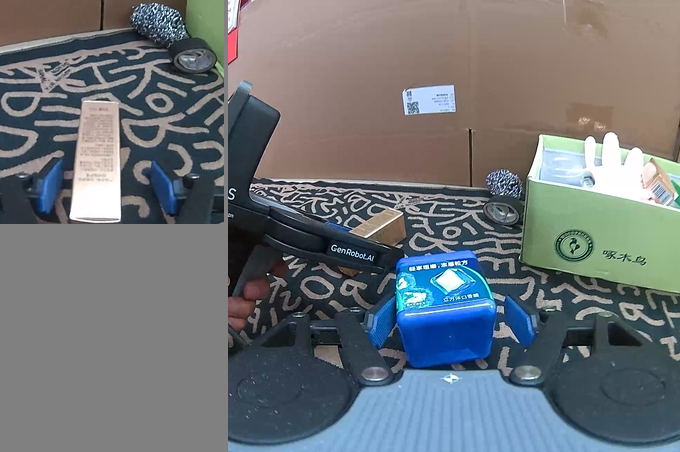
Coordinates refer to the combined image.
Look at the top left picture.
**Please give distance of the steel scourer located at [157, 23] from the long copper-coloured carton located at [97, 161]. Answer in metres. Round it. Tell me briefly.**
Roughly 0.19 metres in a straight line.

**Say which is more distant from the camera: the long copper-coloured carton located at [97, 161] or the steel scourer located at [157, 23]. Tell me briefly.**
The steel scourer, by depth.

